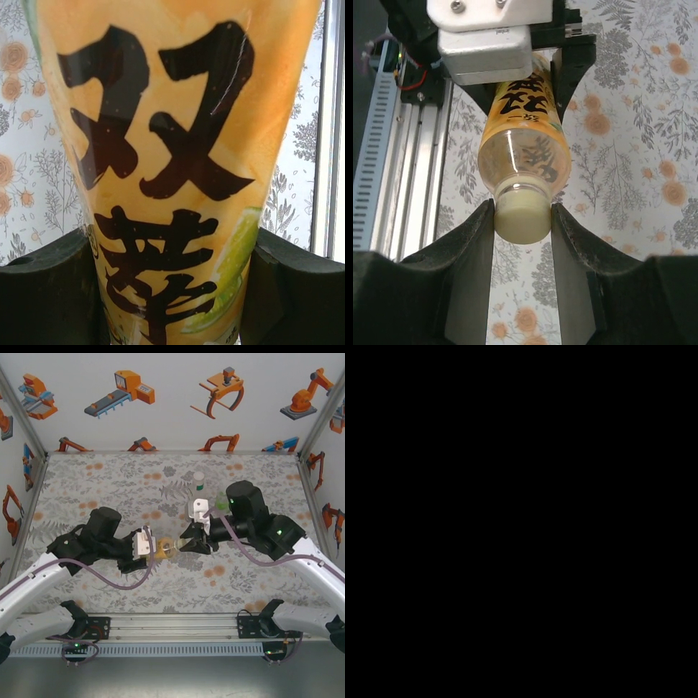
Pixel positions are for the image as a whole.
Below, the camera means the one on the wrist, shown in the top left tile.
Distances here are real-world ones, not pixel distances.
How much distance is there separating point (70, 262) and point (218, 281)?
0.041 metres

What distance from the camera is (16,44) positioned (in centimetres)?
36.0

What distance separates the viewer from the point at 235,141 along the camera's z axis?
0.190 feet

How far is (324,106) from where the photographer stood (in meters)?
0.298

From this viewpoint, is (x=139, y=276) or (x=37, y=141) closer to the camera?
(x=139, y=276)

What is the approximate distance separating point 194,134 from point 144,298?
0.158ft

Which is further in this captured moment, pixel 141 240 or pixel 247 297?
pixel 247 297

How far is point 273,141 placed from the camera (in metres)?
0.062

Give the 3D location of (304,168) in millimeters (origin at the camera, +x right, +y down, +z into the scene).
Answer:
(141, -4, 299)

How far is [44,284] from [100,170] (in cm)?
2.8

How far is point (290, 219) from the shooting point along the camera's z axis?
0.300m

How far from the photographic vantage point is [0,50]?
36.2 cm

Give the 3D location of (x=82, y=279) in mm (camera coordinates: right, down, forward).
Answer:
(-26, 30, 79)

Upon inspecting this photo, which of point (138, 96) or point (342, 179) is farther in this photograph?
point (342, 179)

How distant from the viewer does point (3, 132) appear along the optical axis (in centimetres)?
35.9

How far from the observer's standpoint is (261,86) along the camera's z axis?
5.3cm

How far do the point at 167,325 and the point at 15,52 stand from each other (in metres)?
0.397
